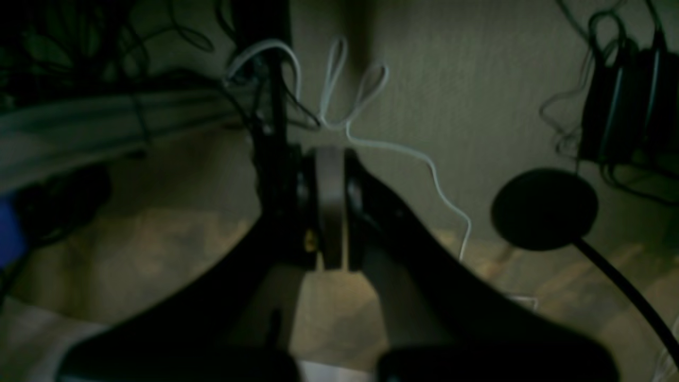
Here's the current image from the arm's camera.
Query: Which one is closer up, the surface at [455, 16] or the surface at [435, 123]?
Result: surface at [455, 16]
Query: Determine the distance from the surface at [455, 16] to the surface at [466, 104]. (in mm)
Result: 81
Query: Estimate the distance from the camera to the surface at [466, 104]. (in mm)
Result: 294
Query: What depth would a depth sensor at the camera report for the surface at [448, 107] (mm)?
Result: 298
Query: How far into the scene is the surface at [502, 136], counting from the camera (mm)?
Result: 302
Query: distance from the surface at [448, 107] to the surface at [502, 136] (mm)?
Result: 64
